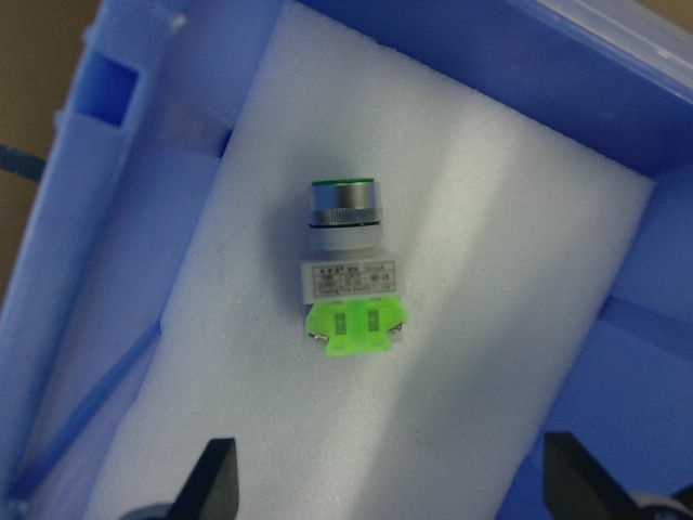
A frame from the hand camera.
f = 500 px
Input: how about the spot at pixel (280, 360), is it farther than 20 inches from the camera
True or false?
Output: false
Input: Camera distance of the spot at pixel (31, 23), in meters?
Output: 0.197 meters.
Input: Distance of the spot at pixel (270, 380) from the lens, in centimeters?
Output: I'd estimate 23.7 centimeters.
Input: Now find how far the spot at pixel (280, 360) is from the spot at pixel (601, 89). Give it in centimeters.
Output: My estimate is 17.8 centimeters.
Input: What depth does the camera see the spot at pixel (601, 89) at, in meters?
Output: Close to 0.194 meters.
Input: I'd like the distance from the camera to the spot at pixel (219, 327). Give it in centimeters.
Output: Depth: 23.0 centimeters.
